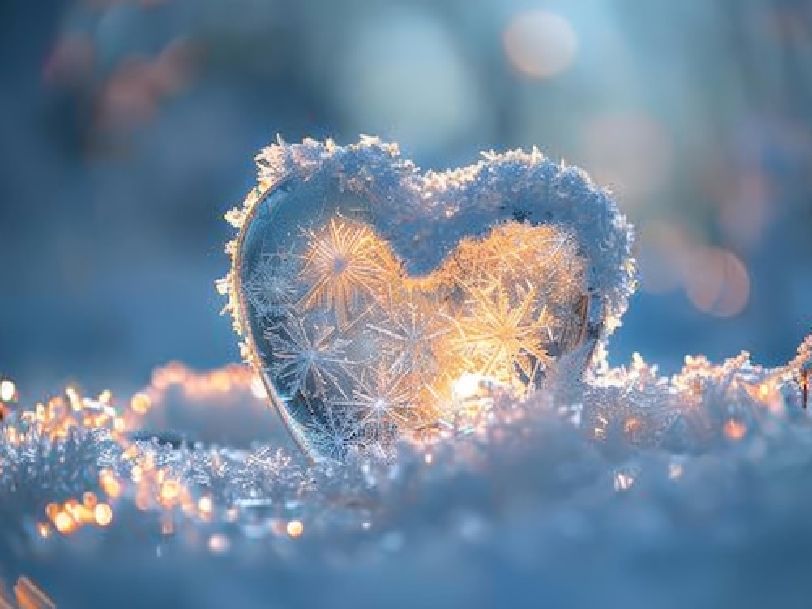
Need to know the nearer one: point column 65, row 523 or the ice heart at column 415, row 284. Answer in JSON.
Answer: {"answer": "point column 65, row 523"}
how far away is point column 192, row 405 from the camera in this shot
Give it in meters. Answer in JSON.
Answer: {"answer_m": 0.293}
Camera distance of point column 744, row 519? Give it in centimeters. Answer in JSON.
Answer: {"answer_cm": 15.6}
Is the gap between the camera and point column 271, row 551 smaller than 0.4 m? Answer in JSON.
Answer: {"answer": true}
